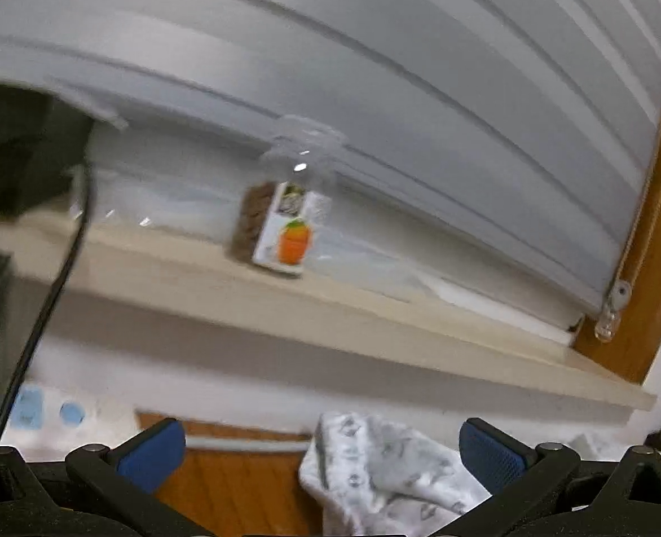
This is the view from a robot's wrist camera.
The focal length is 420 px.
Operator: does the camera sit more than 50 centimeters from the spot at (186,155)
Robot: No.
